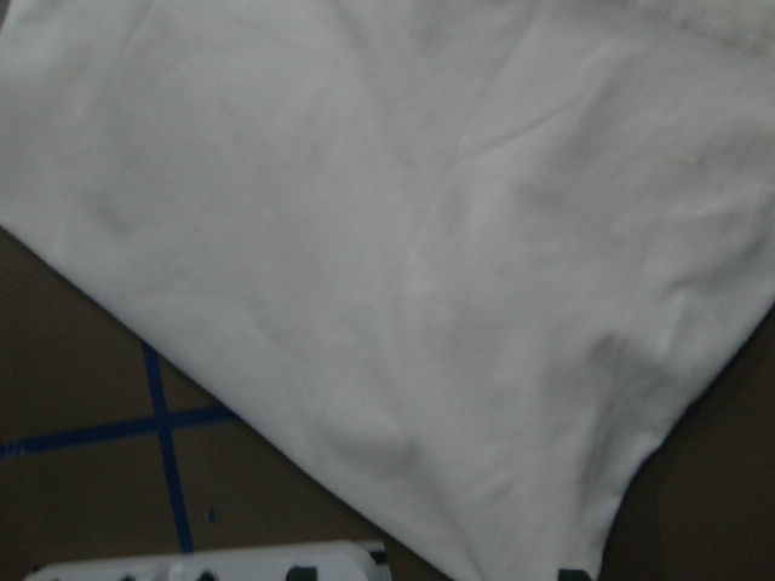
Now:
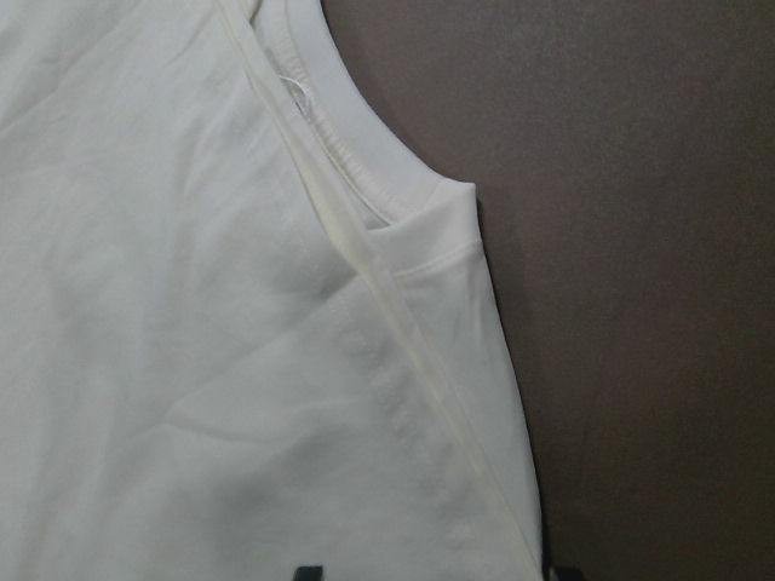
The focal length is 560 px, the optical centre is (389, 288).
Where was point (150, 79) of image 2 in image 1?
out of view
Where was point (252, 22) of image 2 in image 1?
out of view
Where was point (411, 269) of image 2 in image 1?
out of view
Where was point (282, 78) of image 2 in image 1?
out of view
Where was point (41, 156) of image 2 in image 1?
out of view
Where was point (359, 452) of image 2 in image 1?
[205, 80]
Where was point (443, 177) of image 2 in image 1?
out of view
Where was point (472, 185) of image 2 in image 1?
out of view
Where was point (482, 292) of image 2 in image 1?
out of view
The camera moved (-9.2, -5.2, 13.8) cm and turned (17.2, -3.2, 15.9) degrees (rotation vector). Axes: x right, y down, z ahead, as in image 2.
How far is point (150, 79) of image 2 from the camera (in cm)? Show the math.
Match in image 1: out of view, so can't triangulate
Depth ~ 29.6 cm
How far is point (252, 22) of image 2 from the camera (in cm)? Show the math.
Match in image 1: out of view, so can't triangulate
Depth ~ 27.0 cm
